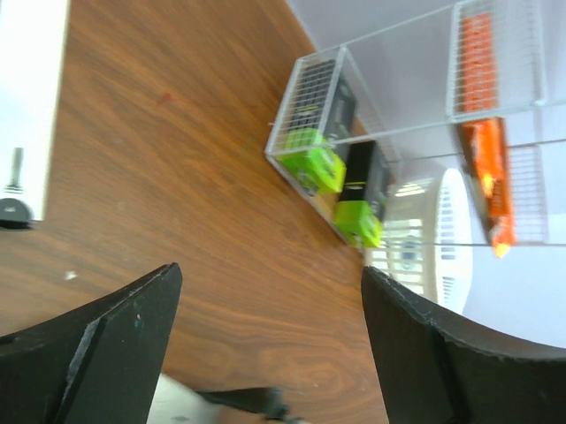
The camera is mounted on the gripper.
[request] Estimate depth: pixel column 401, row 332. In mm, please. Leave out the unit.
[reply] 97
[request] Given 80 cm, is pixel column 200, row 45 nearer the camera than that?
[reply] yes
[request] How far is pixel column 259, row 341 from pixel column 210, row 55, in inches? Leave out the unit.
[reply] 14.4
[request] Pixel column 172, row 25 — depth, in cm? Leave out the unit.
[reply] 36.0
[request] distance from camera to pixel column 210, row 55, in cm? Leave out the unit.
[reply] 40.4
